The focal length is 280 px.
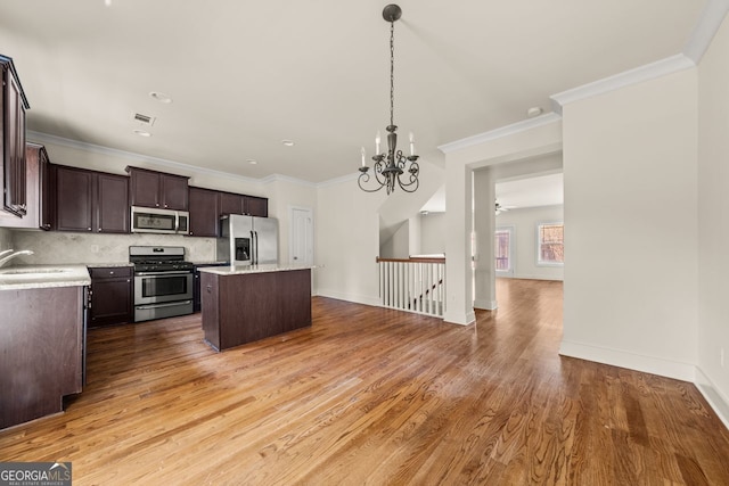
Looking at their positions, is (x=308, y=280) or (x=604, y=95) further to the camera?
(x=308, y=280)

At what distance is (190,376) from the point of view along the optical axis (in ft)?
8.26

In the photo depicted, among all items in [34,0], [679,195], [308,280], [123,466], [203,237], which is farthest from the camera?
[203,237]

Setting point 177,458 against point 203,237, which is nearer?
point 177,458

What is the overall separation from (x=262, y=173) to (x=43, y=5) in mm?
4027

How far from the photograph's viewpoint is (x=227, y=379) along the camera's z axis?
2.45 meters

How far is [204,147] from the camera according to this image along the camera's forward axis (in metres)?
4.37

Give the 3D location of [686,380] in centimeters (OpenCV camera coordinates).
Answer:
(268, 115, 236)

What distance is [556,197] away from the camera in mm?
8406

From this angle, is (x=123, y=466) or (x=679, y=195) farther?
(x=679, y=195)

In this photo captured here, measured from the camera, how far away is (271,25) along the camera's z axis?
6.54 ft

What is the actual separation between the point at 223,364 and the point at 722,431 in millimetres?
3696

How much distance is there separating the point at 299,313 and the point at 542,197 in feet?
26.1

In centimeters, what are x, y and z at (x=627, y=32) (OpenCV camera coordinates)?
(191, -153, 206)

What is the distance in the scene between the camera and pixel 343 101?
9.96 feet

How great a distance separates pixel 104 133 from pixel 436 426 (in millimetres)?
5217

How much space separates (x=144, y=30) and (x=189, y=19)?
39 cm

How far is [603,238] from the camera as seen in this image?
274 centimetres

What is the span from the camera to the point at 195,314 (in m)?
4.75

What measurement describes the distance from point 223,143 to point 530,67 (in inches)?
156

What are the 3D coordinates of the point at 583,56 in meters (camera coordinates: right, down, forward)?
(1.80, -1.53, 2.32)

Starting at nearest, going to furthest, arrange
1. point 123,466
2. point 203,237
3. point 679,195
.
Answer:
1. point 123,466
2. point 679,195
3. point 203,237

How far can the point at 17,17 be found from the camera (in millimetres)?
1895
